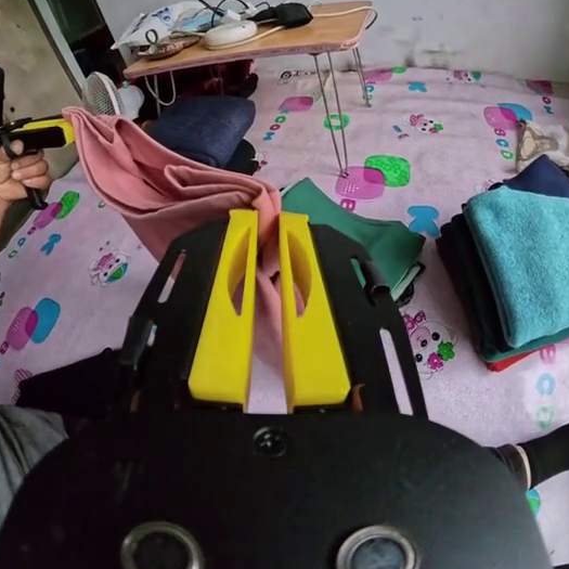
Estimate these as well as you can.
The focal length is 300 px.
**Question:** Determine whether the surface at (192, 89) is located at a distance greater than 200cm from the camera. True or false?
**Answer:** False

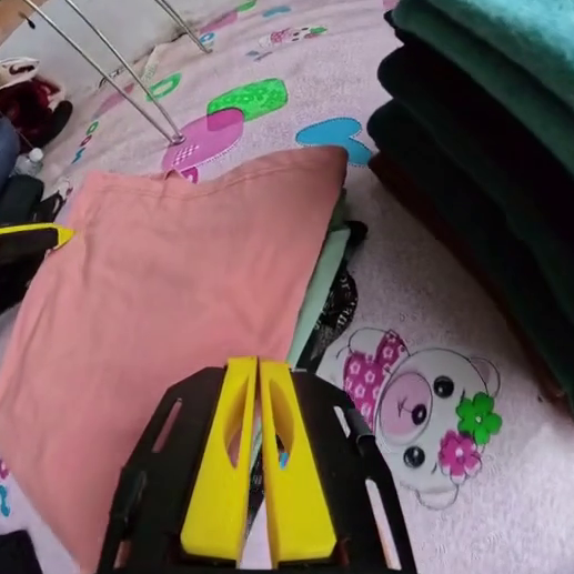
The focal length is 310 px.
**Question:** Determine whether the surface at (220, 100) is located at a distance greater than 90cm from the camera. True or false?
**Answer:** False

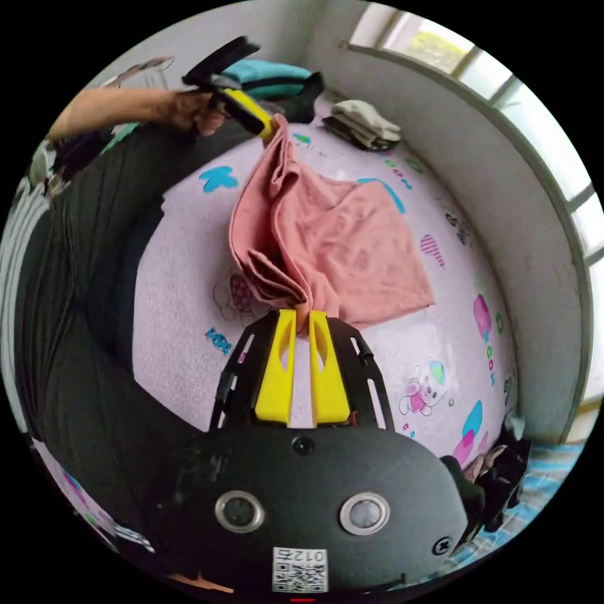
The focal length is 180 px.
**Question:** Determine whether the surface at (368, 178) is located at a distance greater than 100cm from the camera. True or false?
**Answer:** False

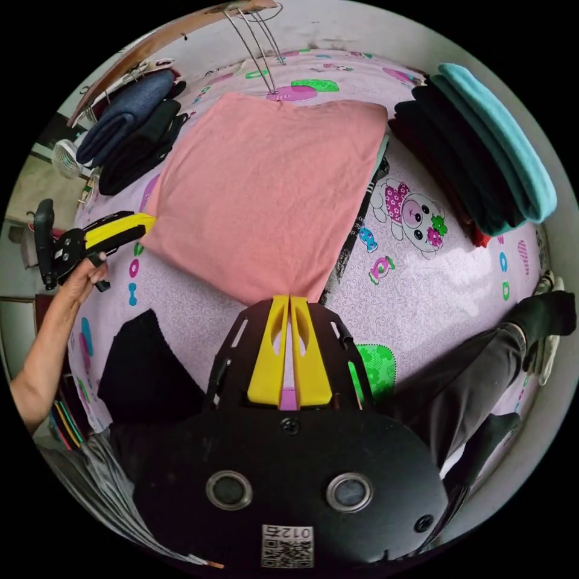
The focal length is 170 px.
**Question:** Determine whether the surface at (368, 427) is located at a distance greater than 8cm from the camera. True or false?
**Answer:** False

